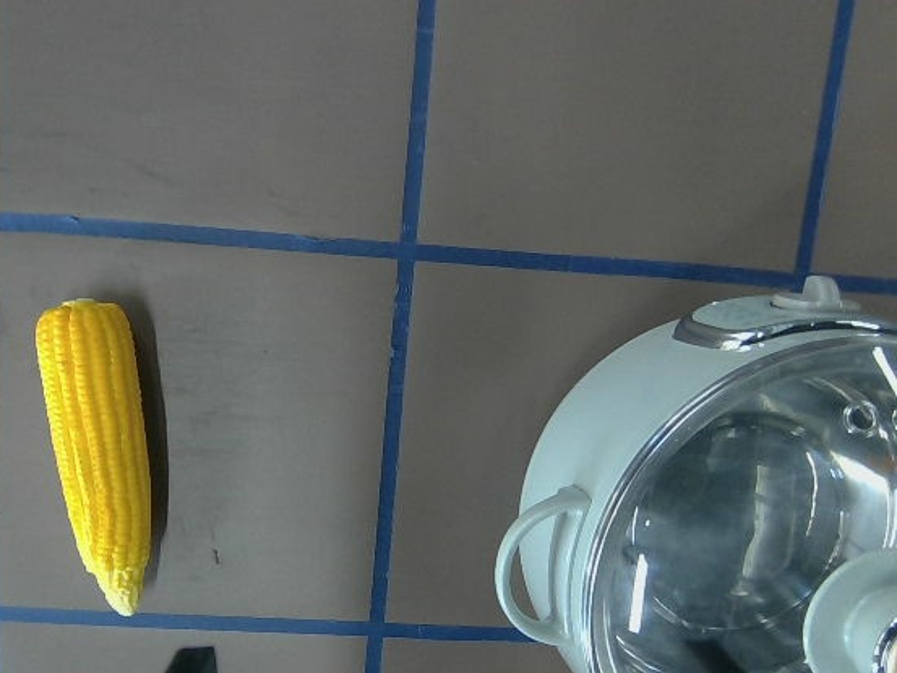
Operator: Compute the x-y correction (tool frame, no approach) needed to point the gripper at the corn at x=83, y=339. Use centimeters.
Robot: left 17.1, up 6.0
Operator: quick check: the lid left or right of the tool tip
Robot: right
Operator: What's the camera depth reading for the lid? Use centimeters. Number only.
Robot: 43.3
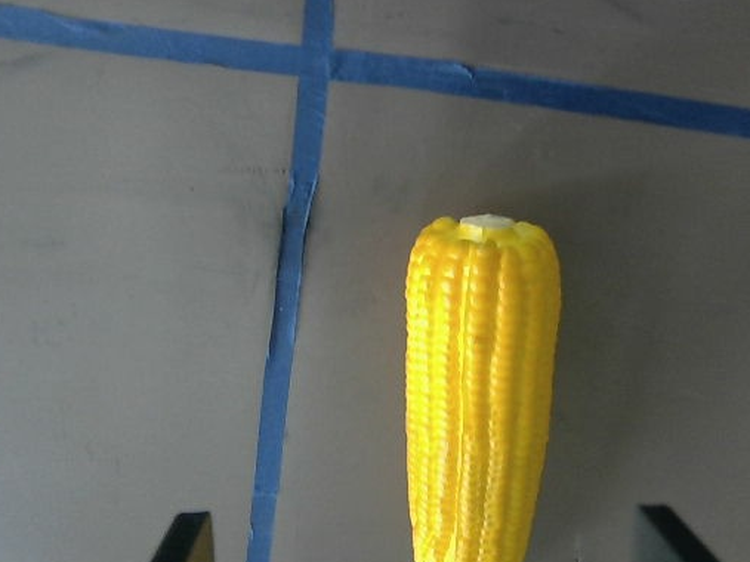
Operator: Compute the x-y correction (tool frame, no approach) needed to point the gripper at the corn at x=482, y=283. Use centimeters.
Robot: right 2.4, up 5.1
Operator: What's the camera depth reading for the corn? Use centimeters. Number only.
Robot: 20.9
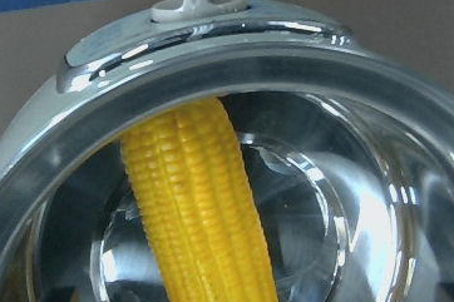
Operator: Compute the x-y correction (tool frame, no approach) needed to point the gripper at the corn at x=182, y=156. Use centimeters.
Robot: left 2.2, up 2.3
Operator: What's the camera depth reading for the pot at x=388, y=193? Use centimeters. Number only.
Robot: 28.4
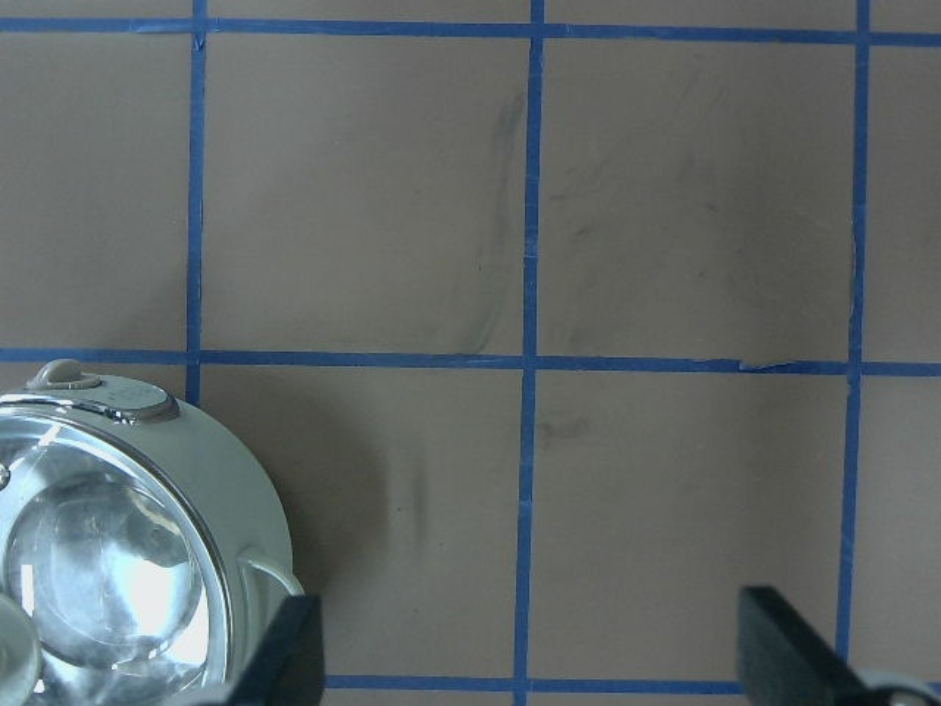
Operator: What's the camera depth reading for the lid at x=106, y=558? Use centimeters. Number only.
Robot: 44.7
